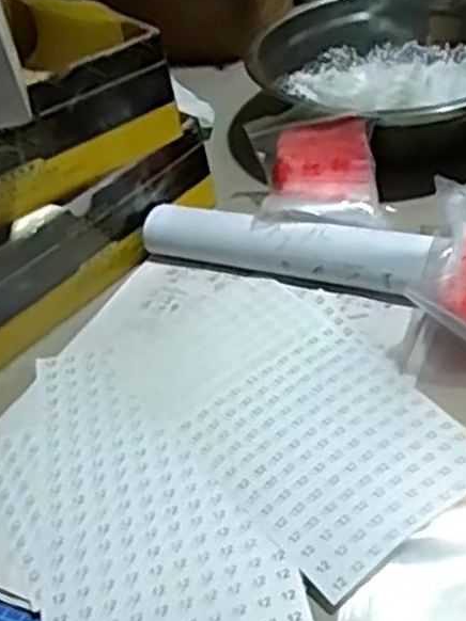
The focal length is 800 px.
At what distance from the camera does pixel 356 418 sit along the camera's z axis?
44.1 centimetres

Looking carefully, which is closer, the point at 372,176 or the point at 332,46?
the point at 372,176

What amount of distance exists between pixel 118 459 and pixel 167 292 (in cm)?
14.2

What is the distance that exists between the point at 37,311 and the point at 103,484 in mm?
153

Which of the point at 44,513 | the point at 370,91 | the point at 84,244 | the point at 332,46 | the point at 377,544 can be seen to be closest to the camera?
the point at 377,544

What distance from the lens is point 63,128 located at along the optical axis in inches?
20.80

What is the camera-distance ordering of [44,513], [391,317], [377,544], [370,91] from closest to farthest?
1. [377,544]
2. [44,513]
3. [391,317]
4. [370,91]

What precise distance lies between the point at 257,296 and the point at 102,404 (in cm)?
12.5

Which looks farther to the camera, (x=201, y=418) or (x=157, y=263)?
(x=157, y=263)

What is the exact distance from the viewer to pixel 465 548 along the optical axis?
0.373m

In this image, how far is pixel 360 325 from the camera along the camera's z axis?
0.501 m

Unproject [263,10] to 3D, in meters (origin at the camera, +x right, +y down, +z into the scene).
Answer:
(0.033, -0.297, 0.830)

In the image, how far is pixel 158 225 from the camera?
22.97 inches

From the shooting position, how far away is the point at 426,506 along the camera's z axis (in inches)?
15.27

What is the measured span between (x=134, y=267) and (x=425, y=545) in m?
0.310

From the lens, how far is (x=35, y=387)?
20.11 inches

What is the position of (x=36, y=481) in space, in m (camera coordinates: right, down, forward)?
(-0.108, 0.097, 0.455)

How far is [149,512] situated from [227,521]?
0.043 m

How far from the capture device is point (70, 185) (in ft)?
1.787

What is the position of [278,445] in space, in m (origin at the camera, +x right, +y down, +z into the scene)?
(0.025, 0.075, 0.438)

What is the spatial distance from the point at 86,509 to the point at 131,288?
18.6cm

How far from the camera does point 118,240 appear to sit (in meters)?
0.586

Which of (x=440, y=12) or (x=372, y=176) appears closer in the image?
(x=372, y=176)
